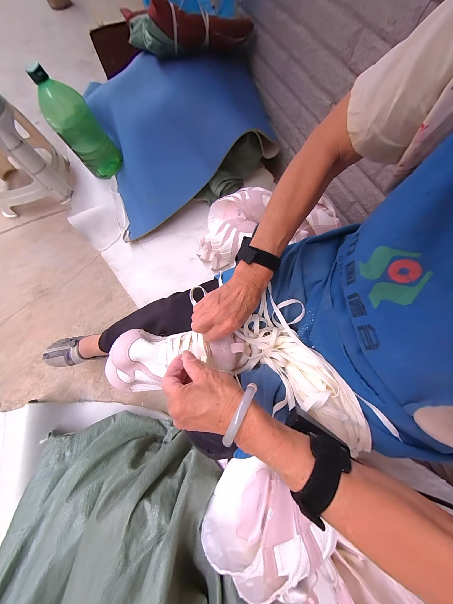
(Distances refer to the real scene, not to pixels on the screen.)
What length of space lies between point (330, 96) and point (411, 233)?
0.668 meters

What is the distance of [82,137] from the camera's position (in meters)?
0.820

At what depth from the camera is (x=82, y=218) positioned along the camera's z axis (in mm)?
836

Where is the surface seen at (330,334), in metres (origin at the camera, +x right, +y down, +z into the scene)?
(0.158, 0.050, 0.315)

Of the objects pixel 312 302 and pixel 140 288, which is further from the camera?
pixel 140 288

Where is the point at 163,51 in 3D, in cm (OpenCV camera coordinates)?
(-22.6, -89.6, 74.4)

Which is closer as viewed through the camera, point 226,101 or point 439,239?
point 439,239

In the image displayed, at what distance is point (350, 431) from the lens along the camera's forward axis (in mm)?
288

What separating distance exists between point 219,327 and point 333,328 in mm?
170

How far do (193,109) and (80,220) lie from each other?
70.7 cm

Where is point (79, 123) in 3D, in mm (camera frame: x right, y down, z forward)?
(-560, -681, 791)

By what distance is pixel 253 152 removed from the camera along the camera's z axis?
2.541 feet

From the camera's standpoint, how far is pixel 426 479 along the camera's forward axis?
0.328 metres

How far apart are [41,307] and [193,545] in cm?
86.1

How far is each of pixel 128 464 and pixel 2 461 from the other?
1.690ft

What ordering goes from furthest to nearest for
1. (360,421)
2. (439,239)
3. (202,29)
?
(202,29), (360,421), (439,239)

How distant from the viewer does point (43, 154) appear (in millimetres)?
1039

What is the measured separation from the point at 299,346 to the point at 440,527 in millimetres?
205

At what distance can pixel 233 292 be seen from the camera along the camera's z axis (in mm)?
312

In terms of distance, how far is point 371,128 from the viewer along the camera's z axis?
0.213 meters

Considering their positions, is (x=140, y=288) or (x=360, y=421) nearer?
(x=360, y=421)

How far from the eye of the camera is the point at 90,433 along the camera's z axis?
548mm

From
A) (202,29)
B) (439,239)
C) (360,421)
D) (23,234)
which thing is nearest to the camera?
(439,239)
